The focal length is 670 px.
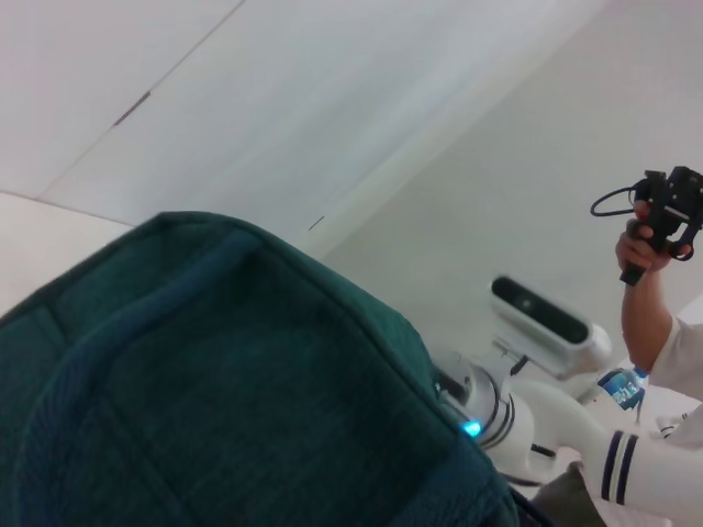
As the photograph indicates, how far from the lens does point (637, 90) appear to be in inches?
60.07

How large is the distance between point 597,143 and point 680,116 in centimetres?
19.0

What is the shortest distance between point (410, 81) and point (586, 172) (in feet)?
2.257

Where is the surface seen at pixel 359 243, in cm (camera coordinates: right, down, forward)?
(3.5, -5.6, 157.1)

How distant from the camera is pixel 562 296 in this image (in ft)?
4.979

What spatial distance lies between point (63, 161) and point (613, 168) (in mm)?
1269

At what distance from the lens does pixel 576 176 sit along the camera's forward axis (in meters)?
1.526

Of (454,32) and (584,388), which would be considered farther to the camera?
(584,388)

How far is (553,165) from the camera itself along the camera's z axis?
1533mm

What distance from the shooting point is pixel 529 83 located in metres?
1.550

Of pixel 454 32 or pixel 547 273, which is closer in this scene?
pixel 454 32

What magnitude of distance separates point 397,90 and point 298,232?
364 mm

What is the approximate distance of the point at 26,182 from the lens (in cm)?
57.7

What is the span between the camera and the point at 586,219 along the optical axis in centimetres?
151.9

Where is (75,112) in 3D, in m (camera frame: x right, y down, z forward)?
(-0.216, -0.124, 0.542)

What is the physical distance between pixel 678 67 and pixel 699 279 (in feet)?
1.576

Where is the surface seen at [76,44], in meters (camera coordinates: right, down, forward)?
(-0.191, -0.158, 0.480)

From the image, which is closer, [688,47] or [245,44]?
[245,44]

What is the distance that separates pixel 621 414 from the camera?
64.95 inches

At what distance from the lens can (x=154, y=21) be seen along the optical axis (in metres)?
0.514

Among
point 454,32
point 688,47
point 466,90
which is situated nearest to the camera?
point 454,32

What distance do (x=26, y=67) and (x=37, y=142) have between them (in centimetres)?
8.7

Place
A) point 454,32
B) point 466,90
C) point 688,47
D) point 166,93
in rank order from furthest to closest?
point 688,47
point 466,90
point 454,32
point 166,93
